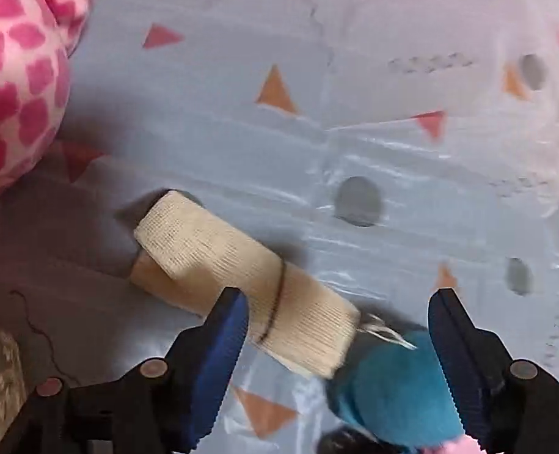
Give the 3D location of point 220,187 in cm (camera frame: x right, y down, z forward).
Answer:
(-3.0, -2.0, 18.9)

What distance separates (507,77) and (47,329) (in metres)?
0.34

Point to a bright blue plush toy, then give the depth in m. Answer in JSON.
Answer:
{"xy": [396, 387], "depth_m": 0.140}

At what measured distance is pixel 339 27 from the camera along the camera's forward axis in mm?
229

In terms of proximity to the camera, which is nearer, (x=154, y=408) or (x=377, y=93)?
(x=154, y=408)

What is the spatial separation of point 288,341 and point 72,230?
0.371 ft

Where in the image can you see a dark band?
[276,300]

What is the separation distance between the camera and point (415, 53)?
232mm

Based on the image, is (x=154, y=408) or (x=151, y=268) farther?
(x=151, y=268)

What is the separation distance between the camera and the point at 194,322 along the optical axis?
171 mm

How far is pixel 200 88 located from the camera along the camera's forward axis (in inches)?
7.85

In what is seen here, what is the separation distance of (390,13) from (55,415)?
0.29 meters

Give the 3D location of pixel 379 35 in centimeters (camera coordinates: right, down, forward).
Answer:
(6.7, -13.4, 23.2)

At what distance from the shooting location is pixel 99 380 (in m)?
0.15

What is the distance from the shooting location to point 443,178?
224mm

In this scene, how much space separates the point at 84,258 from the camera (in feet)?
0.53

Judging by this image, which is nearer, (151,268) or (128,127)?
(151,268)

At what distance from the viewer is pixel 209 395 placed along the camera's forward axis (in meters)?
0.09

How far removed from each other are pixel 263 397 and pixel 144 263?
0.279ft
